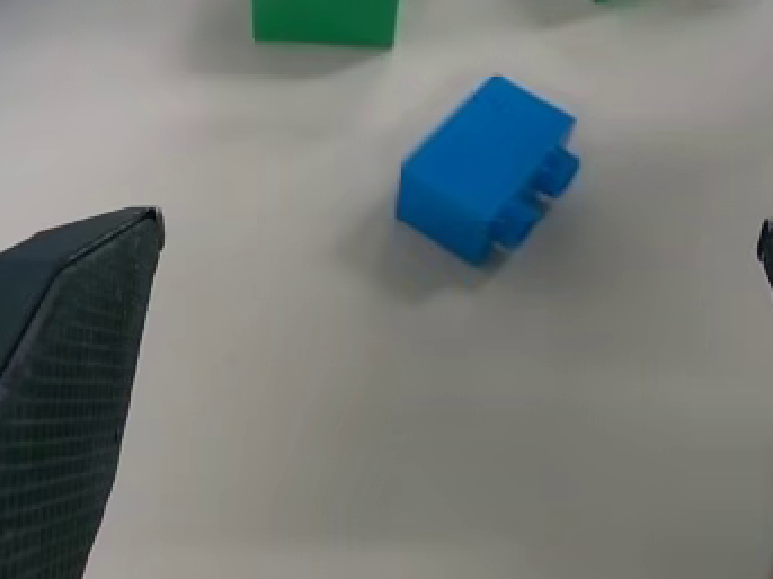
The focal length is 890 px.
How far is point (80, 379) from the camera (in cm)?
7.6
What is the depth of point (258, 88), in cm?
19.5
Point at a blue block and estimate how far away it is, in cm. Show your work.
Location: (483, 174)
Edges: (433, 240), (545, 102)
Size in the image = sqrt((545 - 433)^2 + (240 - 102)^2) = 178 px
Actual size: about 3.5 cm
Distance = focal length * actual size / size in the image = 890 * 3.5 / 178 = 17.5 cm
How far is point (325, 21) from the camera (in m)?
0.202
